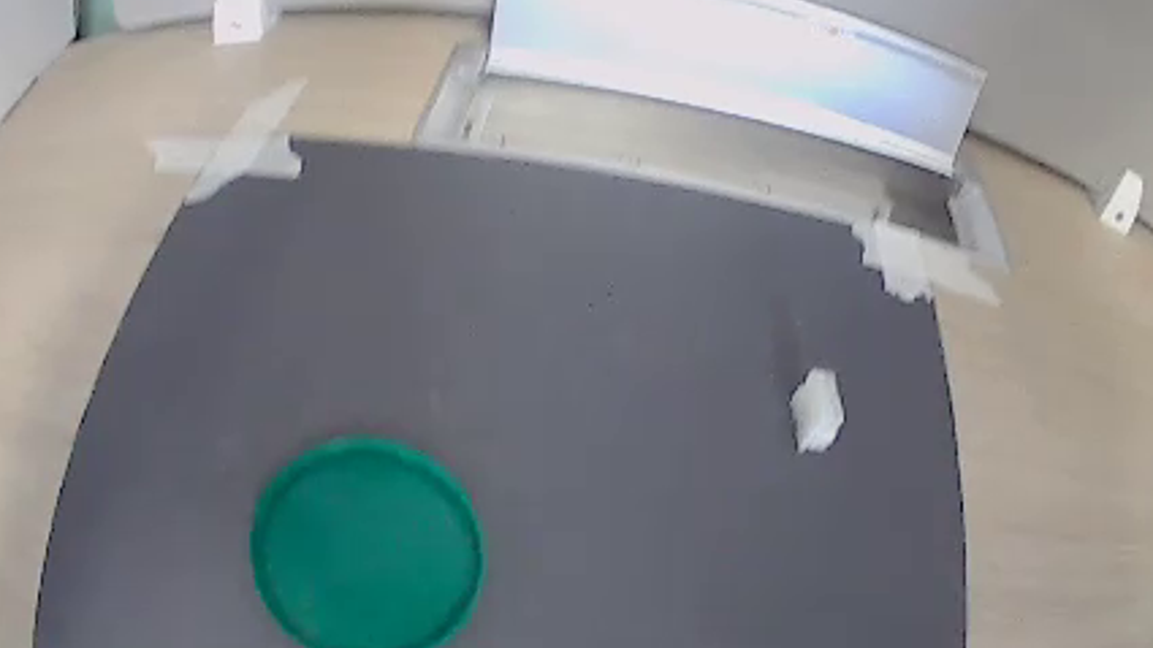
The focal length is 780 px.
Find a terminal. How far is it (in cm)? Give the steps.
Location: (815, 410)
Edges: (816, 370), (816, 451)
Apparent span = 451 − 370 = 81 px
Actual span ≈ 3.2 cm
Depth = focal length × actual span / apparent span = 780 × 3.2 / 81 = 30.8 cm
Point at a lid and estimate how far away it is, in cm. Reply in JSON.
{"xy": [362, 549], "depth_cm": 25.6}
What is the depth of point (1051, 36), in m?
0.342
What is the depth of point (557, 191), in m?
0.361
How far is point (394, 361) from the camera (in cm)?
30.1
